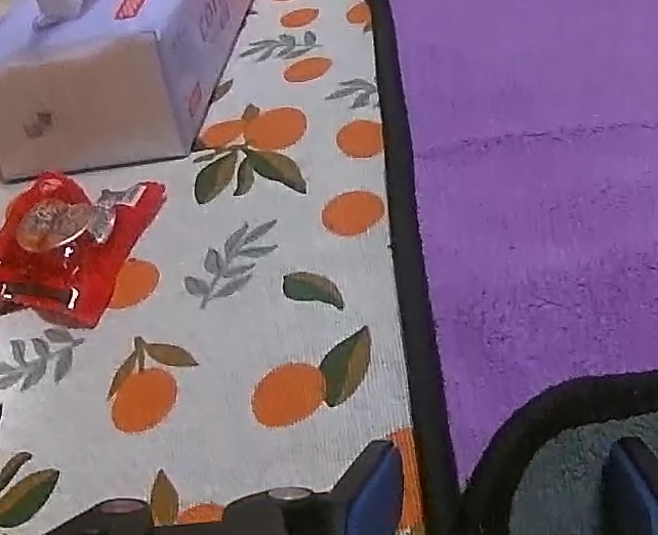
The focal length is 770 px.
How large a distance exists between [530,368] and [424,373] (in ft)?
0.09

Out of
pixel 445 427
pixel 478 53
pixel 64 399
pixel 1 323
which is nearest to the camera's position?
pixel 445 427

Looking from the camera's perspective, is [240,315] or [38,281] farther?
[38,281]

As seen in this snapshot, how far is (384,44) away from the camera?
310 mm

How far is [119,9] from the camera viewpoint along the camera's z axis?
0.26 metres

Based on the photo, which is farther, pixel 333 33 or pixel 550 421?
pixel 333 33

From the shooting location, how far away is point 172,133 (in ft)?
0.91

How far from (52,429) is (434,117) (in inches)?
6.46

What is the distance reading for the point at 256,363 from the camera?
210mm

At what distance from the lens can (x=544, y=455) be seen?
13.4 cm

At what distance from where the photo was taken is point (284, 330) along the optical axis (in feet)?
0.71

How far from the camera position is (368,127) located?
0.28m

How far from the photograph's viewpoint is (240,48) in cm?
34.3

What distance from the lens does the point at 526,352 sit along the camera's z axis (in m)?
0.19

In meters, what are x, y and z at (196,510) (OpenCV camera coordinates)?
(-0.035, 0.059, 0.180)

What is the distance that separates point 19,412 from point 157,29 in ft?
0.43

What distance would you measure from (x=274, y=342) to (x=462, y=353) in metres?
0.05

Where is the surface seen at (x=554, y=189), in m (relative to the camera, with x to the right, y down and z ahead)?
(0.070, -0.025, 0.229)

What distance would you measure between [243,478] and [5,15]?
0.21 m

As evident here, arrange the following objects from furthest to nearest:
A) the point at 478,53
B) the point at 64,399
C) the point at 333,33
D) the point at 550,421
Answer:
the point at 333,33 > the point at 478,53 > the point at 64,399 > the point at 550,421

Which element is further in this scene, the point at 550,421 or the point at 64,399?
the point at 64,399

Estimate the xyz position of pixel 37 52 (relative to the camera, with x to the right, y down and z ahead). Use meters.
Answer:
(-0.111, -0.077, 0.260)

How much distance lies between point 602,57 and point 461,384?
0.528 ft
